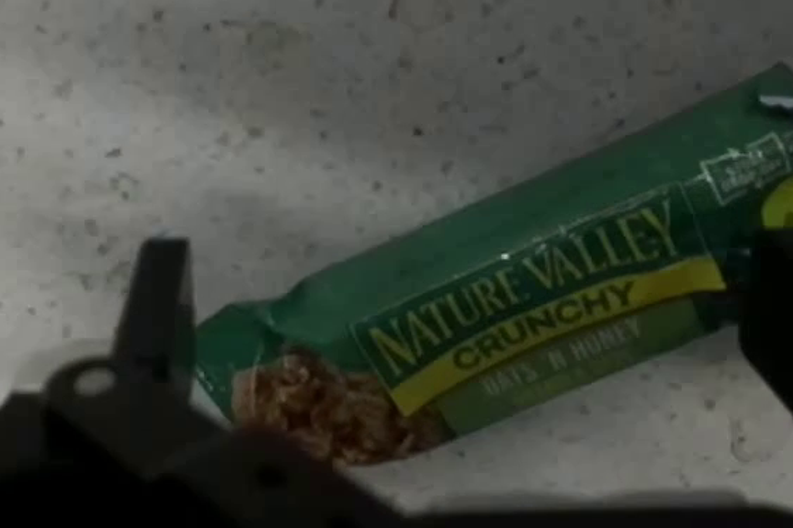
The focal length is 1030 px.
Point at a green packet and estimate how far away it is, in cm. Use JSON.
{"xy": [581, 272], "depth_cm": 18.9}
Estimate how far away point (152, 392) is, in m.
0.11
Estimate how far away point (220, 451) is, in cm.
9.4
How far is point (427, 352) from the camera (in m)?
0.20
